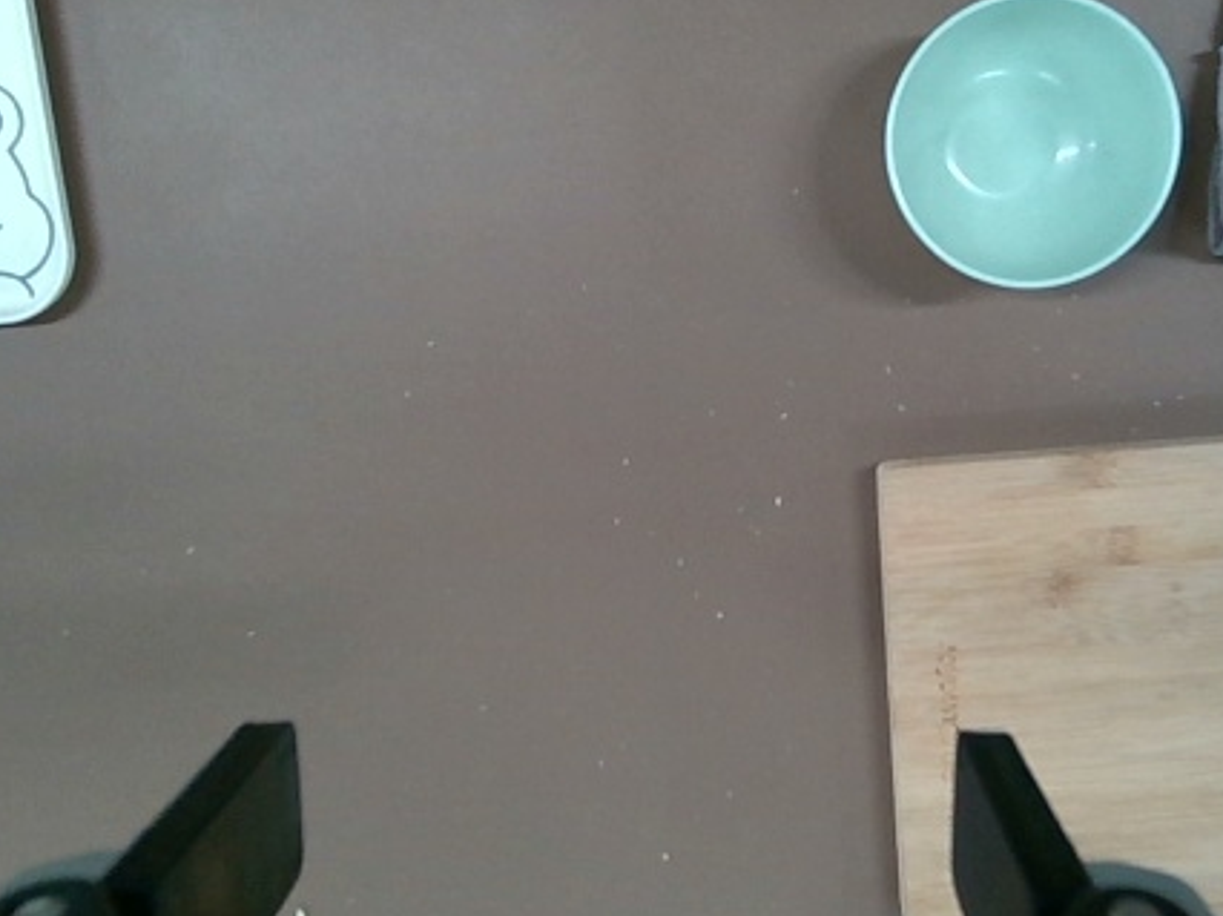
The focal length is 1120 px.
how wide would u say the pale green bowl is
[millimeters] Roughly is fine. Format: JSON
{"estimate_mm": 119}
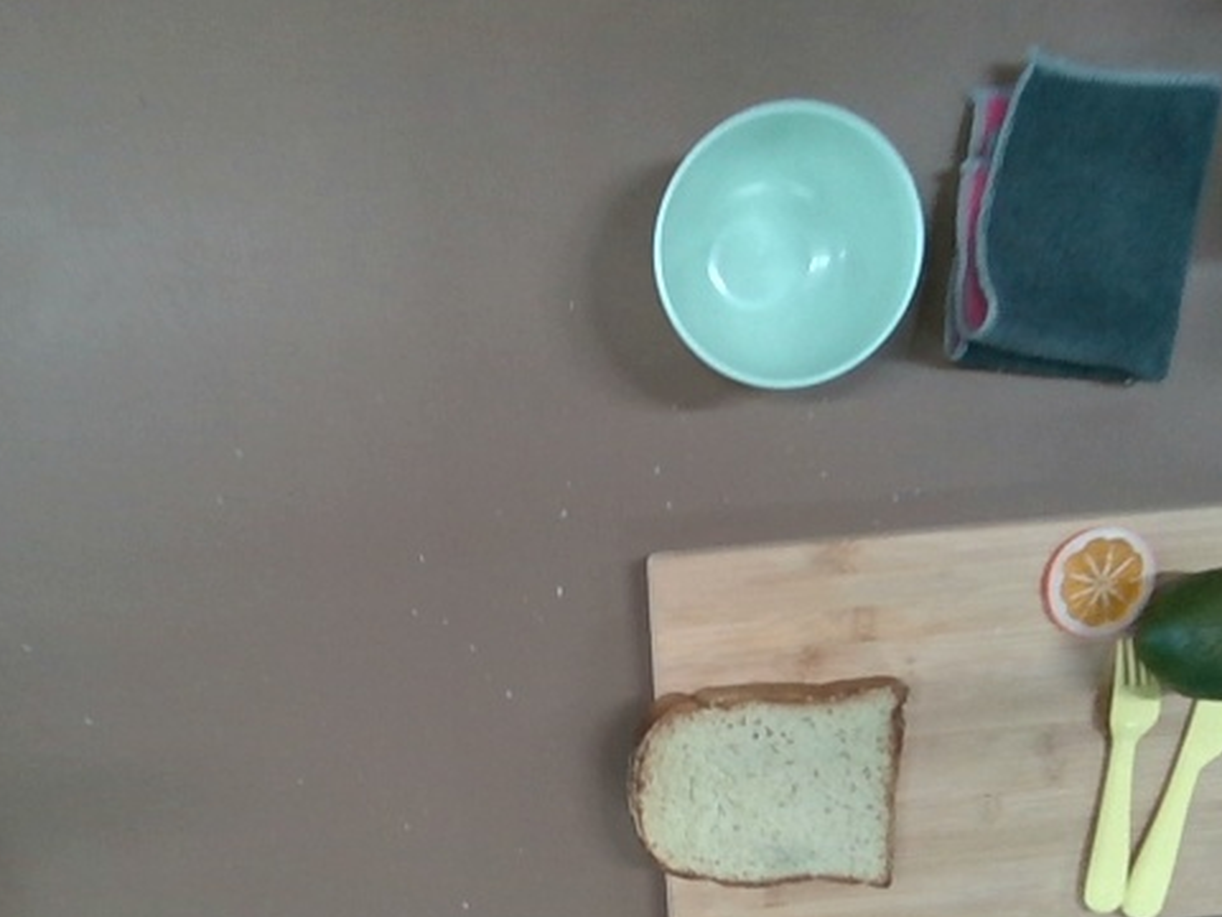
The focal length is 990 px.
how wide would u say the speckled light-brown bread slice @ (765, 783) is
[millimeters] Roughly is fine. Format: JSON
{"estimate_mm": 140}
